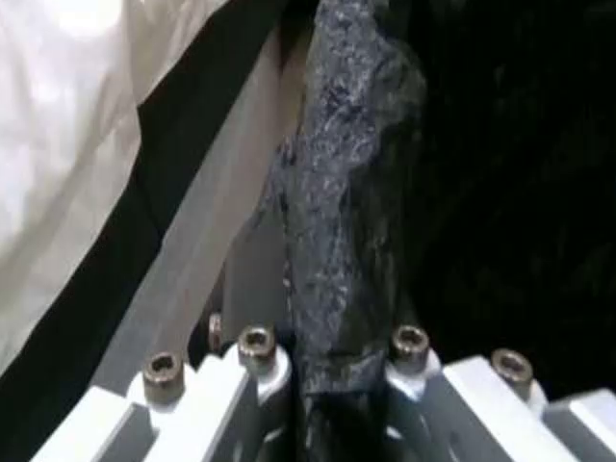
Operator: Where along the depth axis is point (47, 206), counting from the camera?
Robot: 11.2 inches
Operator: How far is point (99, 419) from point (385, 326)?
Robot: 2.3 inches
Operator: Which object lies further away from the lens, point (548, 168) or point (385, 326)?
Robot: point (548, 168)
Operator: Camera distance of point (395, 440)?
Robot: 3.8 inches
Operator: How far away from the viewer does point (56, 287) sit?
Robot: 12.2 inches
